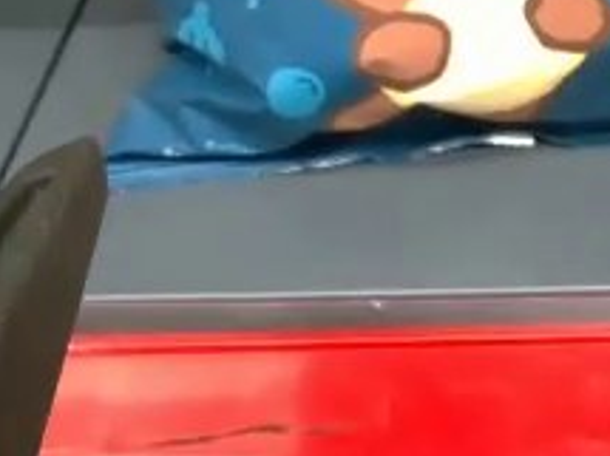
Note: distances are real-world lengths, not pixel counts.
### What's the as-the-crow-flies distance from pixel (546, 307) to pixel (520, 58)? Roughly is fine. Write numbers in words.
seven centimetres

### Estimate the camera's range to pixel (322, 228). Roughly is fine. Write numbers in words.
twenty-six centimetres

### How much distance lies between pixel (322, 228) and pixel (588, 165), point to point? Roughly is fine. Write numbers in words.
eight centimetres

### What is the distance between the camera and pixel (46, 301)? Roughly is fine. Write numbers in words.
eleven centimetres

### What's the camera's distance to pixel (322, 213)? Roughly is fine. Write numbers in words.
twenty-six centimetres

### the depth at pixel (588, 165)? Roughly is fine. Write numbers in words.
twenty-seven centimetres

